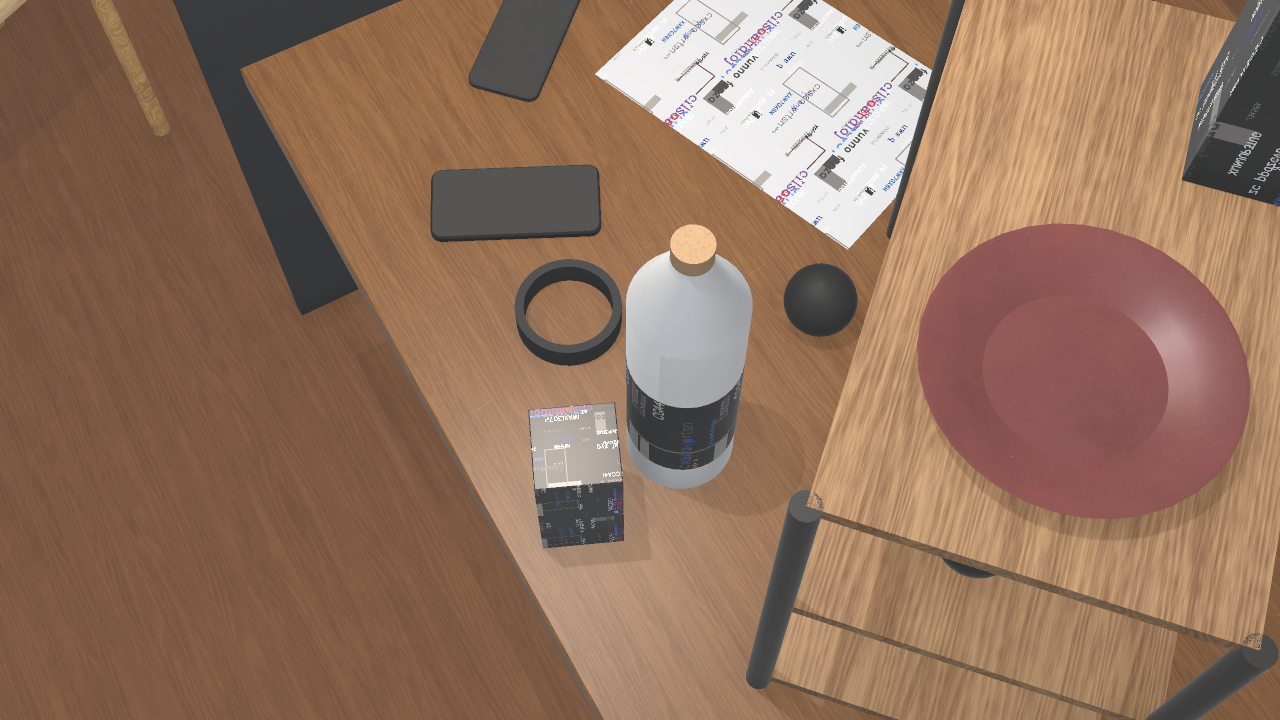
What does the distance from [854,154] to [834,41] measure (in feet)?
0.43

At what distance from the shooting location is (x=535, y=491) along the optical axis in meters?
1.10

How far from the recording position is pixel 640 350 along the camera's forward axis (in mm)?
1053

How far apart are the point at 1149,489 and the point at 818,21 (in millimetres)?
744

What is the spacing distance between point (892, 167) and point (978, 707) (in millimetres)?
498

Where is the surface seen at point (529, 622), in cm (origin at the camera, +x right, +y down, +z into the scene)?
(-15.4, 36.5, 210.5)

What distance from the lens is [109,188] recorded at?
7.961 feet

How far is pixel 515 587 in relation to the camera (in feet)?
6.98

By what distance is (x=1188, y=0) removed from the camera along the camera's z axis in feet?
4.83

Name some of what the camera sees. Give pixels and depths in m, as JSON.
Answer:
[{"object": "plate", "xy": [1083, 371], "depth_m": 0.883}]

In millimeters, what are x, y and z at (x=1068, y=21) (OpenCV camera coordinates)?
(284, -225, 1005)

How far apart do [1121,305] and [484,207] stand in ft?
2.06

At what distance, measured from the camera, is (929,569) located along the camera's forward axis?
3.326 ft

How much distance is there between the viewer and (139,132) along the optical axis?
247.6 centimetres

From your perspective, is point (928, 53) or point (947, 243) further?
point (928, 53)

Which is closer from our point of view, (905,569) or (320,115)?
(905,569)

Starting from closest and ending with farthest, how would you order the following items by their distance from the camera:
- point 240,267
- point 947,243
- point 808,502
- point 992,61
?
point 808,502 → point 947,243 → point 992,61 → point 240,267

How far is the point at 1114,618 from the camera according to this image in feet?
3.28
